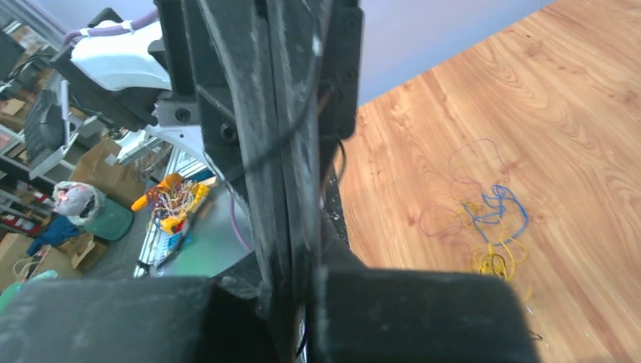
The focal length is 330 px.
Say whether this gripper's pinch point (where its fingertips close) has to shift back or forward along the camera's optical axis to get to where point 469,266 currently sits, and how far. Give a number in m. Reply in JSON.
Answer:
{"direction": "forward", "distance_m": 0.298}

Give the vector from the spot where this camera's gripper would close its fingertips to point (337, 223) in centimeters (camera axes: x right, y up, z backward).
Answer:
(4.4, -6.5, -46.4)

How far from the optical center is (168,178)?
976mm

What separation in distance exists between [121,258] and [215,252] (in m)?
2.332

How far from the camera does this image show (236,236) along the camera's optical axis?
0.741m

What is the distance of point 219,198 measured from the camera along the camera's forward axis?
862mm

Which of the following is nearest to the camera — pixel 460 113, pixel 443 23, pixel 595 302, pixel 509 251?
pixel 595 302

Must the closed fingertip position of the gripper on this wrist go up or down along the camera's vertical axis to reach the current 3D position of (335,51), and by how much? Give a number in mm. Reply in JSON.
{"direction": "up", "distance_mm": 62}

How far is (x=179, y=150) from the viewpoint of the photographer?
3.866ft

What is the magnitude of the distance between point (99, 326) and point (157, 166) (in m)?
1.648

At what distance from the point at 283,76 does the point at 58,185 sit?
324.0 cm

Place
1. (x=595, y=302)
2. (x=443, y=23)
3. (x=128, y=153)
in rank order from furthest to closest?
1. (x=128, y=153)
2. (x=443, y=23)
3. (x=595, y=302)

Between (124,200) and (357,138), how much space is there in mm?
2831

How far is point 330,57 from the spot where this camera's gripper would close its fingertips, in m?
0.072

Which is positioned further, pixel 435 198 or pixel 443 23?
pixel 443 23

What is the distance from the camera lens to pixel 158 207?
2.929 feet

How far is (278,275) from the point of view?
7.4 centimetres

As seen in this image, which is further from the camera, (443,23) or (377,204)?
(443,23)

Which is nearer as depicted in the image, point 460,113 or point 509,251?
point 509,251

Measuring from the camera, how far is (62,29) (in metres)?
0.634

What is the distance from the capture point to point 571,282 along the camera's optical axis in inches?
14.81

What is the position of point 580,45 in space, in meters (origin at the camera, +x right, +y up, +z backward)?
(0.449, 0.228, -0.548)

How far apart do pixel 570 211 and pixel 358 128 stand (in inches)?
16.73

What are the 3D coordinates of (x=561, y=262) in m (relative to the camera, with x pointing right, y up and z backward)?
(0.299, -0.101, -0.393)

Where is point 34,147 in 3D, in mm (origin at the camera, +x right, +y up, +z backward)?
(-702, 79, -797)

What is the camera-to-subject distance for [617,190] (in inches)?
15.89

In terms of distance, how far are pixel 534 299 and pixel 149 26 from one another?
1.669 feet
